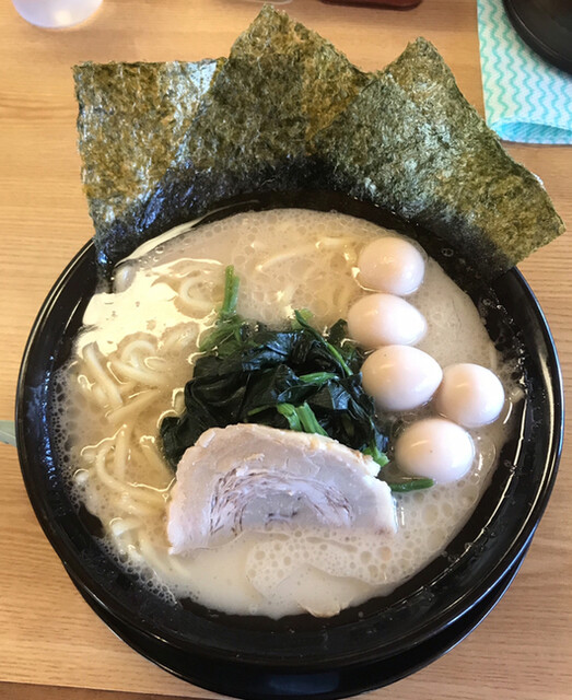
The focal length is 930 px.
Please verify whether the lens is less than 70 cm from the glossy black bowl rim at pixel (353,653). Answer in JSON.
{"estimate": true}
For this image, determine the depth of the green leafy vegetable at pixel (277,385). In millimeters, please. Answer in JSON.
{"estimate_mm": 359}
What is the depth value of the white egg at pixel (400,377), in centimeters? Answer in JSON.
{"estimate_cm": 36.9}
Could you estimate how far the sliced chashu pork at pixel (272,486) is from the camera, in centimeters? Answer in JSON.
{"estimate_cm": 35.3}
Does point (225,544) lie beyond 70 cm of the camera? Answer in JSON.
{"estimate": false}
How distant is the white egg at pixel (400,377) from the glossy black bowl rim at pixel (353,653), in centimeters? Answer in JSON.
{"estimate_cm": 10.8}
